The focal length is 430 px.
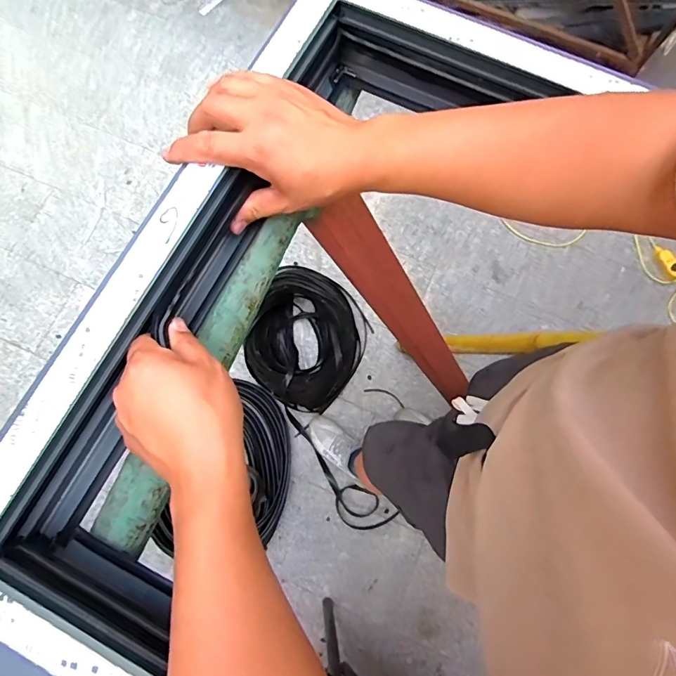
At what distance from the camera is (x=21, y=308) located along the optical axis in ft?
4.976

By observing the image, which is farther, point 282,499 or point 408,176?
point 282,499

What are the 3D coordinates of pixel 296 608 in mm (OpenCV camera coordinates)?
(-127, 835, 1311)

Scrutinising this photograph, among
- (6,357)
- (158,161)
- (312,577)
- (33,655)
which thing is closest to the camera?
(33,655)

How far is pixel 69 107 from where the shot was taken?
1.700 m

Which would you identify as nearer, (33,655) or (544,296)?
(33,655)

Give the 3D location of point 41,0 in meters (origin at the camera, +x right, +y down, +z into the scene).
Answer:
(-1.289, -1.466, 1.848)

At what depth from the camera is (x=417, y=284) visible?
1.527m

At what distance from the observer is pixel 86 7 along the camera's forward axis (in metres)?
1.847

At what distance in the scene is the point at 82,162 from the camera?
165.7cm

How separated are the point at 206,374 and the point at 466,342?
3.138 feet

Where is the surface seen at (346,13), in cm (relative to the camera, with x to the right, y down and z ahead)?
(0.9, -33.4, 43.8)

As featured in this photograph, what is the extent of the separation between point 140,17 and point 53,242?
1095 millimetres

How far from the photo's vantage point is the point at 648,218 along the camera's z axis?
31.9 centimetres

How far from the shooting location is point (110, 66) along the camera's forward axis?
5.780 ft

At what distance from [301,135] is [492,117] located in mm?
156

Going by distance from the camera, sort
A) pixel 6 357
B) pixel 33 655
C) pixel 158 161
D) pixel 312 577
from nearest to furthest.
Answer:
1. pixel 33 655
2. pixel 312 577
3. pixel 6 357
4. pixel 158 161

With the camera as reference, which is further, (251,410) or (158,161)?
(158,161)

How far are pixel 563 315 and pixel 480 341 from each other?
1.932 feet

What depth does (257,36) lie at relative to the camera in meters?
1.770

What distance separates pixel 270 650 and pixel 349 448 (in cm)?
105.9

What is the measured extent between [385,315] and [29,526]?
56.4 centimetres

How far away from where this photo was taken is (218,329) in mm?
420
